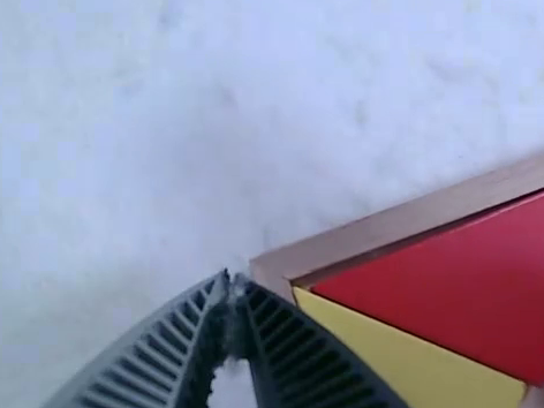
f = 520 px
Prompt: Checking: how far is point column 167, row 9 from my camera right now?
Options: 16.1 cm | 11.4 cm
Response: 16.1 cm

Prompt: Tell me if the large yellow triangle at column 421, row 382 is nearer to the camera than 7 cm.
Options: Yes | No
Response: No

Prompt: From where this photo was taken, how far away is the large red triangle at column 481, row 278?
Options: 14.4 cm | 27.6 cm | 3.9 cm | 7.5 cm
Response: 14.4 cm

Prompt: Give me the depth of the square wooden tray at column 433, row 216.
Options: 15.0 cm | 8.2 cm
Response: 15.0 cm

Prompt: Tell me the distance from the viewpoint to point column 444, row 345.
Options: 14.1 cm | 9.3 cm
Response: 14.1 cm

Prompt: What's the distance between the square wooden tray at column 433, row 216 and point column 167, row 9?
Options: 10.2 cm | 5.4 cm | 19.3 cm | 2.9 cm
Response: 10.2 cm

